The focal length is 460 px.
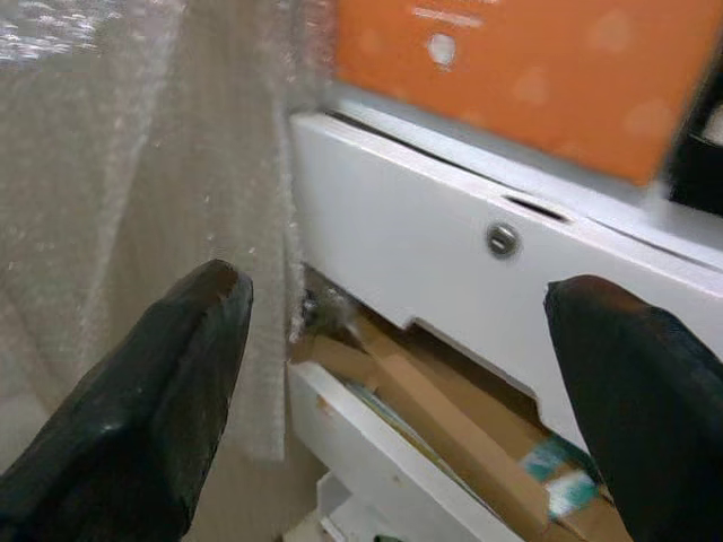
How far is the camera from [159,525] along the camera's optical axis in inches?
2.51

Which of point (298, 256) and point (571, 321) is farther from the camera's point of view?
point (298, 256)

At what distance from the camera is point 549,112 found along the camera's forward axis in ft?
0.793

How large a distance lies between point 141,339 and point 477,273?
25.4cm

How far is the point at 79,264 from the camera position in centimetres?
27.6

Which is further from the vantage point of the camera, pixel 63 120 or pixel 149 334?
pixel 63 120

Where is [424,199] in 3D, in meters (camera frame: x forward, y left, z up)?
(0.301, -0.041, 0.045)

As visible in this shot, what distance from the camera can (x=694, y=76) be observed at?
0.191 m

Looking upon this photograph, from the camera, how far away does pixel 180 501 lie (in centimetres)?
6.6

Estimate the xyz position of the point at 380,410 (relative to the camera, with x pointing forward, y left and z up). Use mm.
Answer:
(469, -19, -145)

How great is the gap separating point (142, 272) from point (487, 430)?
1.033 feet

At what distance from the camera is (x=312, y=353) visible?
470 mm

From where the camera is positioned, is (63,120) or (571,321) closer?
(571,321)

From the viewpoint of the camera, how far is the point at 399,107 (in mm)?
317

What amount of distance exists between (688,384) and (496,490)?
377mm

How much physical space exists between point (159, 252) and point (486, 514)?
0.334 m

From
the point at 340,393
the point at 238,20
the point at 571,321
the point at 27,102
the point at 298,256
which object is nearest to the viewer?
the point at 571,321

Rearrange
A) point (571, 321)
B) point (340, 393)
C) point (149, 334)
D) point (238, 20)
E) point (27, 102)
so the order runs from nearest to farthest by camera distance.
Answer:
point (149, 334) → point (571, 321) → point (27, 102) → point (238, 20) → point (340, 393)

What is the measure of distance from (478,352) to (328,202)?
0.160 m

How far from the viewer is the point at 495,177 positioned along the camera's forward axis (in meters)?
0.283

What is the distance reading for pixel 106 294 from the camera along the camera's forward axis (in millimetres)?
293

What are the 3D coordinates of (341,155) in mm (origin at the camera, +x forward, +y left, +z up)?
(334, 14, 82)

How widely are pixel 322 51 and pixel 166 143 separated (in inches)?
5.01
